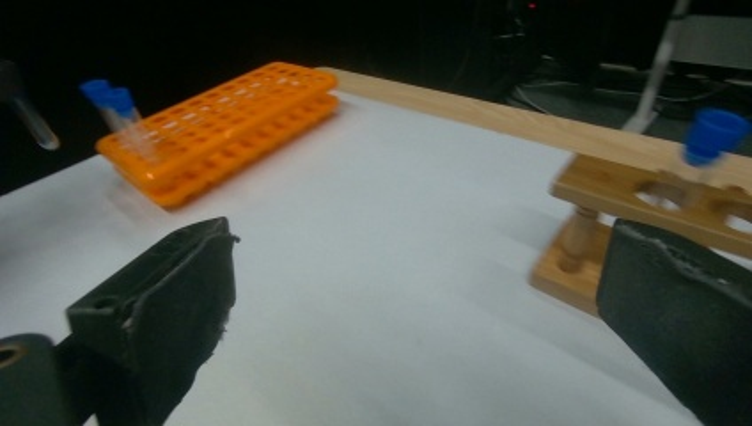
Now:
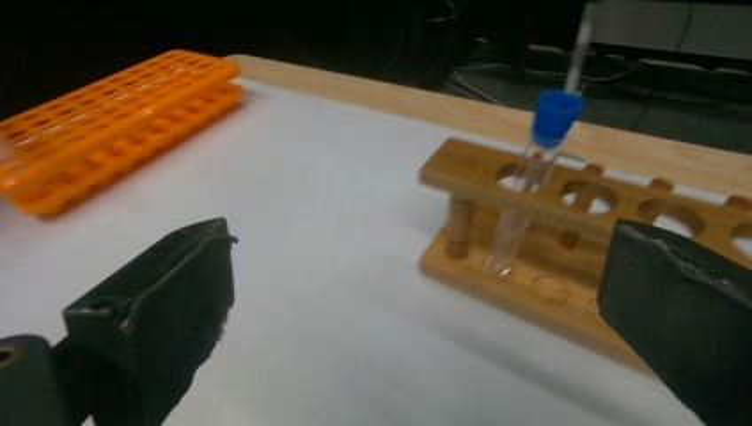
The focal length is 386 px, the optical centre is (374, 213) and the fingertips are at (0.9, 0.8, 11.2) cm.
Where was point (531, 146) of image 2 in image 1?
[673, 165]
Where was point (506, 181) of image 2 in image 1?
[641, 198]
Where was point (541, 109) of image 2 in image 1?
[702, 129]
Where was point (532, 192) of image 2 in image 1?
[671, 209]
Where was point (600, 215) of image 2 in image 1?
[745, 233]
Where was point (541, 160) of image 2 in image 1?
[683, 179]
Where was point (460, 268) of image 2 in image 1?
[574, 282]
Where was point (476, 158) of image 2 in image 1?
[609, 174]
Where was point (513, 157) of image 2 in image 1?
[651, 174]
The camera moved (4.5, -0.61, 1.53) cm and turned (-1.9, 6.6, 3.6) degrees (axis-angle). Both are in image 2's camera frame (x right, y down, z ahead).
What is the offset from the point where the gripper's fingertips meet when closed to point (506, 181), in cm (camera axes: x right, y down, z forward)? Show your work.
Match in image 1: (641, 198)
Lens distortion: small
Corrected for the turn = (641, 198) rotated by (1.9, -6.6, -3.6) degrees = (579, 172)
Parallax in x = 579 - 506 = 73 px
Pixels from centre = 579 - 374 = 205 px
Depth = (focal length × move right - pixels from centre × move ahead) / parallax = (386 × 4.5 - 205 × 1.53) / 73 = (1737 - 313.65) / 73 = 1423.35 / 73 = 19.5 cm
Right of the camera = (x - centre x) × depth / focal length = (506 - 374) × 19.5 / 386 = 6.7 cm
Down from the camera = (y - centre y) × depth / focal length = (181 - 213) × 19.5 / 386 = -1.6 cm
Offset = (right, down, depth) - fingertips = (6.7, -1.6, 19.5) - (0.9, 0.8, 11.2) = (5.8, -2.4, 8.3) cm
Is that point where the fingertips would close? no
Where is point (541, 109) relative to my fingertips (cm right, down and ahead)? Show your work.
Match in image 1: (702, 129)
Lens distortion: small
Corrected for the turn = (702, 129) rotated by (1.9, -6.6, -3.6) degrees = (629, 105)
Parallax in x = 629 - 541 = 88 px
Pixels from centre = 629 - 374 = 255 px
Depth = (focal length × move right - pixels from centre × move ahead) / parallax = (386 × 4.5 - 255 × 1.53) / 88 = (1737 - 390.15) / 88 = 1346.85 / 88 = 15.3 cm
Right of the camera = (x - centre x) × depth / focal length = (541 - 374) × 15.3 / 386 = 6.6 cm
Down from the camera = (y - centre y) × depth / focal length = (109 - 213) × 15.3 / 386 = -4.1 cm
Offset = (right, down, depth) - fingertips = (6.6, -4.1, 15.3) - (0.9, 0.8, 11.2) = (5.7, -4.9, 4.1) cm
Is that point where the fingertips would close? no
